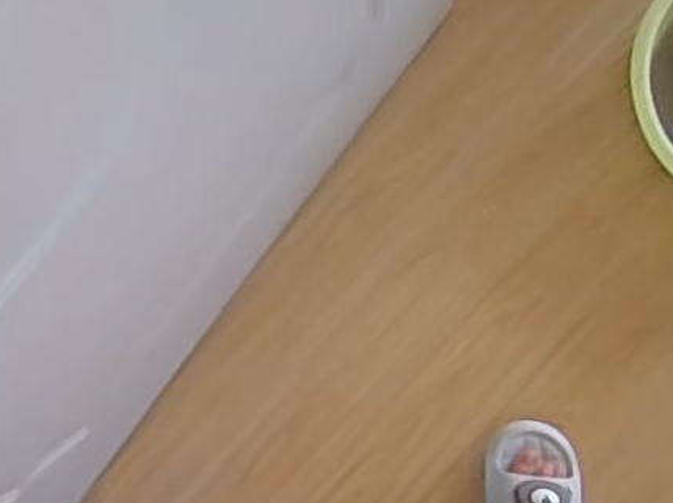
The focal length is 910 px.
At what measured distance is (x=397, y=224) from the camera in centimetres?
117.4

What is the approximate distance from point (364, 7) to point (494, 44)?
1.404 feet

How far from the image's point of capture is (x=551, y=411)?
113.6 centimetres

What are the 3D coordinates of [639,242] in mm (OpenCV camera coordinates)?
(384, -12, 1148)

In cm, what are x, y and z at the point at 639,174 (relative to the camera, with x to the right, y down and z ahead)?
(38.6, -9.8, 115.4)

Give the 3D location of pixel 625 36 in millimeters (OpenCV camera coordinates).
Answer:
(366, -272, 1147)

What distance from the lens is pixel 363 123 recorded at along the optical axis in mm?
1141

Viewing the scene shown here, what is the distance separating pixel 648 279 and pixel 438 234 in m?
0.269

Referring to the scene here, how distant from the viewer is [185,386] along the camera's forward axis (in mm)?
1177

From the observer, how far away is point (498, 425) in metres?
1.135

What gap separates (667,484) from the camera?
3.723 feet

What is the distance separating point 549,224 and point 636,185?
121mm

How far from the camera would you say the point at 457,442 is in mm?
1137

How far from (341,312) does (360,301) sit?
2.8 centimetres

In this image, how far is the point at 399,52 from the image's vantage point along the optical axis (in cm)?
109.0

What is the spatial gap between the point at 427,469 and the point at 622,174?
1.464 feet

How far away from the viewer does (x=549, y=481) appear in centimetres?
106.9

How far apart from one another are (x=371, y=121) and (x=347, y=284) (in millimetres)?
211
